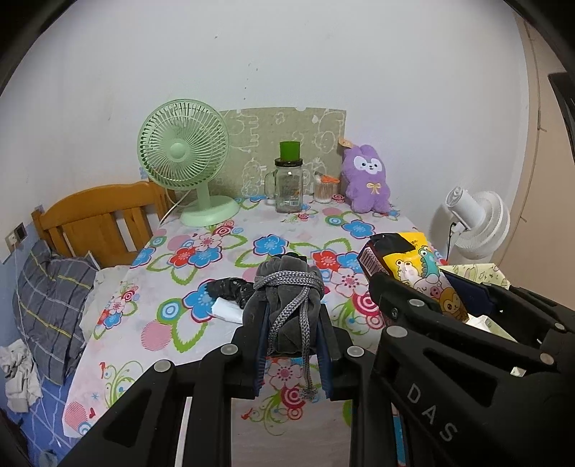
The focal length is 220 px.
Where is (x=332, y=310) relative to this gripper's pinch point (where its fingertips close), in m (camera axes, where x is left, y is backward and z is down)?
(-0.063, -0.188, 0.054)

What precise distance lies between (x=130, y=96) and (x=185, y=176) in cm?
43.1

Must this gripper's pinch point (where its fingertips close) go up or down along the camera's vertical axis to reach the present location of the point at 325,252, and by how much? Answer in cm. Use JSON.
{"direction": "up", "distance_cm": 3.2}

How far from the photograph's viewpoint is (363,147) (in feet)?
1.983

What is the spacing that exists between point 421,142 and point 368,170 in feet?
0.959

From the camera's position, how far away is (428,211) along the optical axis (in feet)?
2.534

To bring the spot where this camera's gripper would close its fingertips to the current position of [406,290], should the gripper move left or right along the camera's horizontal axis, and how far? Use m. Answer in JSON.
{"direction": "right", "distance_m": 0.056}

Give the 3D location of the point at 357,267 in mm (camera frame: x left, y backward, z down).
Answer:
(-126, -400, 30)

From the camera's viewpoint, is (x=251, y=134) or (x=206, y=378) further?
(x=251, y=134)

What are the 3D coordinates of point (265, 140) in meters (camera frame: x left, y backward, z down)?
(0.072, -0.598, -0.328)

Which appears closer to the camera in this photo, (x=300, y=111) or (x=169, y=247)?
(x=169, y=247)

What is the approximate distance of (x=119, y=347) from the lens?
24.0cm

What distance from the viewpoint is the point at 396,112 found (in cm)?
55.6

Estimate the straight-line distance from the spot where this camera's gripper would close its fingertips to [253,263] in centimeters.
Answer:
28.9

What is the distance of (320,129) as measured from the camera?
1.934ft

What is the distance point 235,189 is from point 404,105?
0.631 m

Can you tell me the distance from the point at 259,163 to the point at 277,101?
203 mm

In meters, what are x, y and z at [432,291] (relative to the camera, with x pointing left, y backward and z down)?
(-0.079, -0.103, 0.023)

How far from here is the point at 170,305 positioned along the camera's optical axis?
12.57 inches

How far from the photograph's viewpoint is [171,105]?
0.333m

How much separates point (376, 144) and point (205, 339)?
70.6 cm

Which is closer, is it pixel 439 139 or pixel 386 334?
pixel 386 334

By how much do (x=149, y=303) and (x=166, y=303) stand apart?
0.036 metres

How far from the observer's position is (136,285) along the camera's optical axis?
13.88 inches

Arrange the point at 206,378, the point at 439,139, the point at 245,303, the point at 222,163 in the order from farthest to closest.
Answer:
the point at 439,139 > the point at 222,163 > the point at 245,303 > the point at 206,378

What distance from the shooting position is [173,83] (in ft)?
1.465

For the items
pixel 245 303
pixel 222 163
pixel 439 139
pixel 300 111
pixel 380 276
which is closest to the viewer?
pixel 380 276
